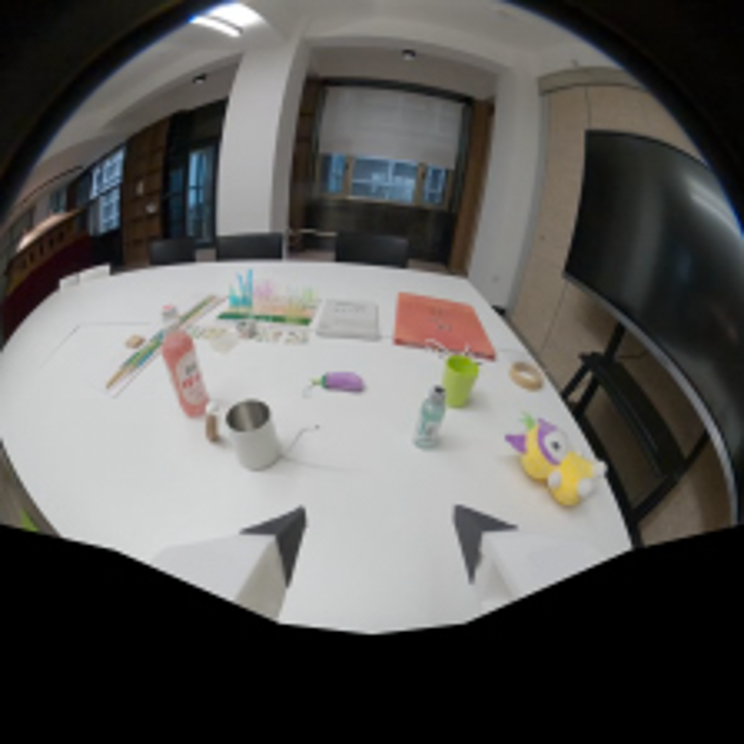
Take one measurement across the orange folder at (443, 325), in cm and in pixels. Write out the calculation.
Actual size ~ 29.2 cm
Edge pixels: (397, 318), (486, 333)
Size in the image = sqrt((486 - 397)**2 + (333 - 318)**2) = 90 px
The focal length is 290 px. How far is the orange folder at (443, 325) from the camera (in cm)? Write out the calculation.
Depth = focal length * actual size / size in the image = 290 * 29.2 / 90 = 94.1 cm
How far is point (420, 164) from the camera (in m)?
3.822
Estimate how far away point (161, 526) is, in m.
0.297
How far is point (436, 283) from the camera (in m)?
1.290
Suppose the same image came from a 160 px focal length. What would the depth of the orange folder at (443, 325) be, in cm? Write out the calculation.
Depth = focal length * actual size / size in the image = 160 * 29.2 / 90 = 51.9 cm
